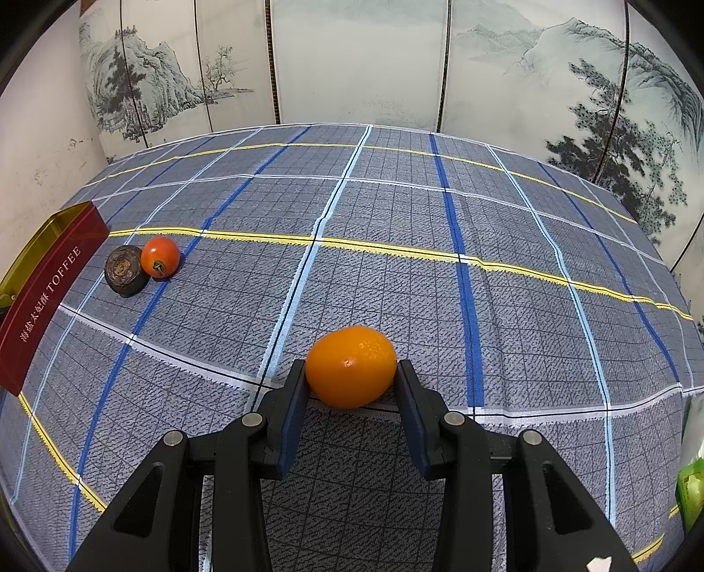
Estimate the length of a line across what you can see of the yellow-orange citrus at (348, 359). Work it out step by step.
Actual span ≈ 3.2 cm
Endpoints: (338, 330), (364, 405)
Span in the image = sqrt((364 - 338)^2 + (405 - 330)^2) = 79 px
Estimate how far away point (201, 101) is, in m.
0.812
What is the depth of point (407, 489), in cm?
9.1
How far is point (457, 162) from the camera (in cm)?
30.2
